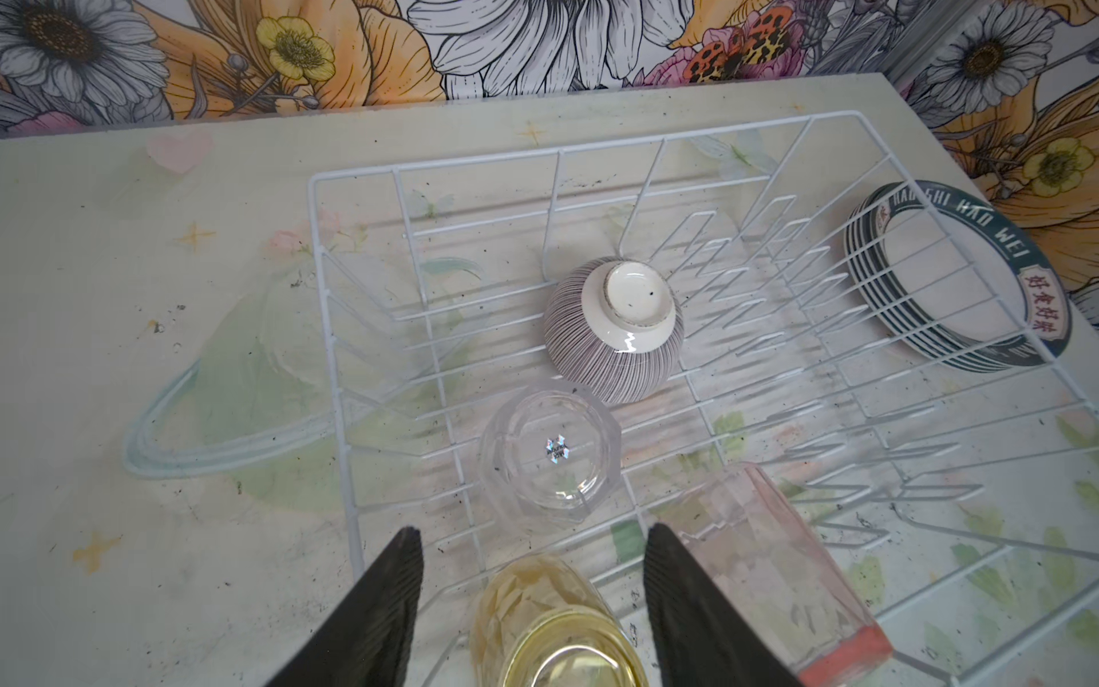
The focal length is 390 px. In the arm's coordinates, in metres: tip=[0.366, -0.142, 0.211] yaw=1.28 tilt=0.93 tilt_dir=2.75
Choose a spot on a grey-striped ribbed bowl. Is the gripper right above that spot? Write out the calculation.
Grey-striped ribbed bowl: pixel (612, 332)
Spot straight below the gripper: (494, 541)
Gap right in the image ~ 0.071 m
Gap up in the image ~ 0.118 m
Image right, in the arm's axes = (cos(yaw), sin(yaw)) = (cos(1.28), sin(1.28)) = (0.287, 0.958)
Image up, in the arm's axes = (-sin(yaw), cos(yaw)) = (-0.958, 0.287)
Move = gap right * image right + gap up * image up = 0.071 * (0.287, 0.958) + 0.118 * (-0.958, 0.287) = (-0.093, 0.102) m
New position = tip + move = (0.366, -0.142) + (-0.093, 0.102) = (0.273, -0.040) m
Length of the move = sqrt((-0.093)**2 + 0.102**2) = 0.138 m
Lined up (within 0.02 m)? 0.138 >= 0.02, so no
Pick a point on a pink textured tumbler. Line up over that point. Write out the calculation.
Pink textured tumbler: pixel (772, 564)
Spot straight below the gripper: (494, 541)
Gap right in the image ~ 0.132 m
Gap up in the image ~ -0.009 m
Image right, in the arm's axes = (cos(yaw), sin(yaw)) = (cos(1.28), sin(1.28)) = (0.287, 0.958)
Image up, in the arm's axes = (-sin(yaw), cos(yaw)) = (-0.958, 0.287)
Move = gap right * image right + gap up * image up = 0.132 * (0.287, 0.958) + (-0.009) * (-0.958, 0.287) = (0.047, 0.124) m
New position = tip + move = (0.366, -0.142) + (0.047, 0.124) = (0.413, -0.018) m
Length of the move = sqrt(0.047**2 + 0.124**2) = 0.133 m
Already lined up (within 0.02 m)? 0.133 >= 0.02, so no
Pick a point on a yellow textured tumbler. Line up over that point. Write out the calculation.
Yellow textured tumbler: pixel (553, 623)
Spot straight below the gripper: (494, 541)
Gap right in the image ~ 0.020 m
Gap up in the image ~ -0.028 m
Image right, in the arm's axes = (cos(yaw), sin(yaw)) = (cos(1.28), sin(1.28)) = (0.287, 0.958)
Image up, in the arm's axes = (-sin(yaw), cos(yaw)) = (-0.958, 0.287)
Move = gap right * image right + gap up * image up = 0.020 * (0.287, 0.958) + (-0.028) * (-0.958, 0.287) = (0.033, 0.011) m
New position = tip + move = (0.366, -0.142) + (0.033, 0.011) = (0.399, -0.131) m
Length of the move = sqrt(0.033**2 + 0.011**2) = 0.035 m
Already lined up (within 0.02 m)? 0.035 >= 0.02, so no
